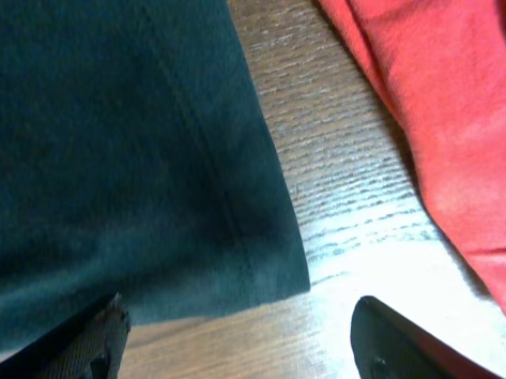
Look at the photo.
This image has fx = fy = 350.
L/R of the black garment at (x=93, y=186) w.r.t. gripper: left
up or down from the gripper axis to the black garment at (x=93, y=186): up
